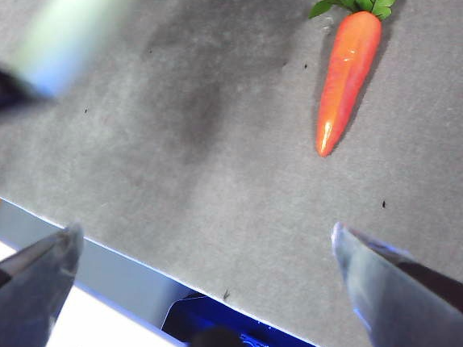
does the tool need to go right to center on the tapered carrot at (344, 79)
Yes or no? yes
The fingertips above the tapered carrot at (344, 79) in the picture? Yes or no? no
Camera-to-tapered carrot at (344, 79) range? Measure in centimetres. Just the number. 33.4
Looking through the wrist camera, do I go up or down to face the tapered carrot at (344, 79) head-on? up
